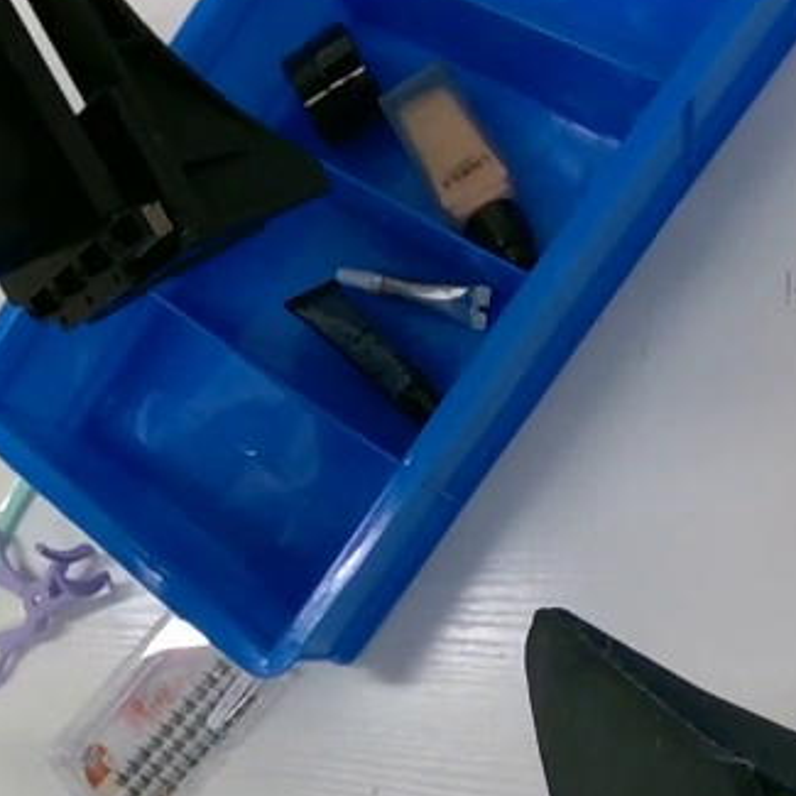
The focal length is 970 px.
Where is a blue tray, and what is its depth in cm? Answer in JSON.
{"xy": [192, 427], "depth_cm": 45.7}
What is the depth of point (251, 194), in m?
0.304
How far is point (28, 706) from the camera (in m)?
0.474
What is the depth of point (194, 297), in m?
0.467
